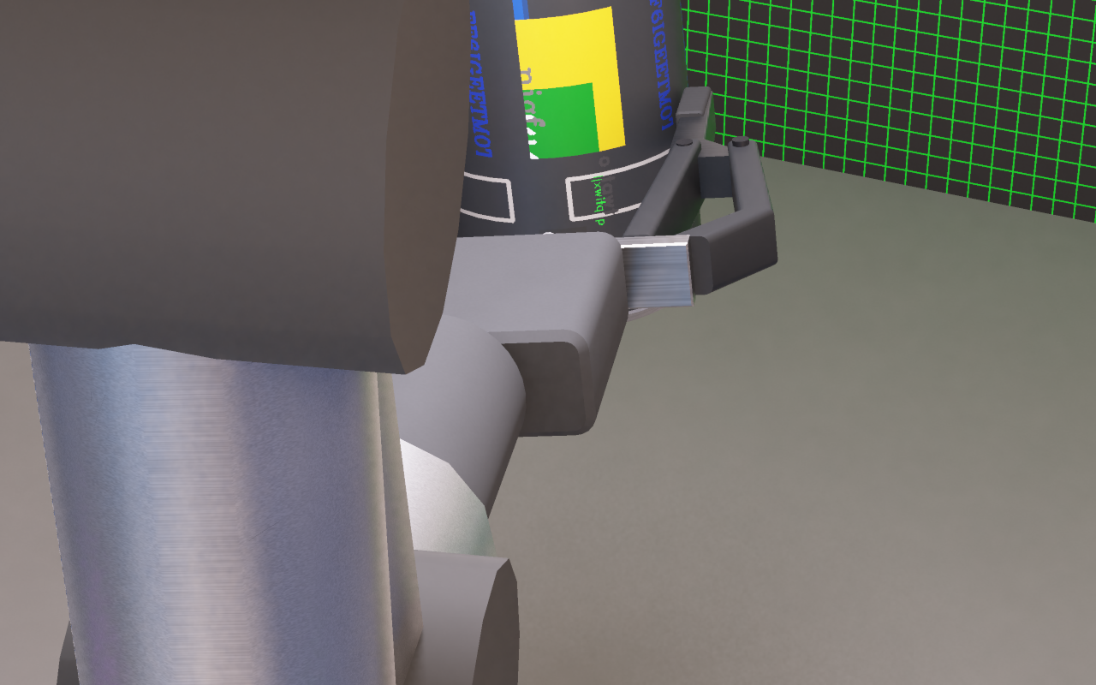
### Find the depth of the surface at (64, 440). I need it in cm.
Approx. 44.8 cm

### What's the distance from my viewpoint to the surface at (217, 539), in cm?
Approx. 44.8 cm

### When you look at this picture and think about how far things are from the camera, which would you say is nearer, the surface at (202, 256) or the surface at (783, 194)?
The surface at (202, 256)

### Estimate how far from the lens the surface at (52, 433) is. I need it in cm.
Approx. 45.1 cm

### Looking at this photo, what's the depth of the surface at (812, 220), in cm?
Approx. 159.7 cm

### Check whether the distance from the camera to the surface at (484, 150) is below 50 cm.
No

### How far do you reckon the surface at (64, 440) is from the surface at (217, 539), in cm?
Approx. 2.7 cm

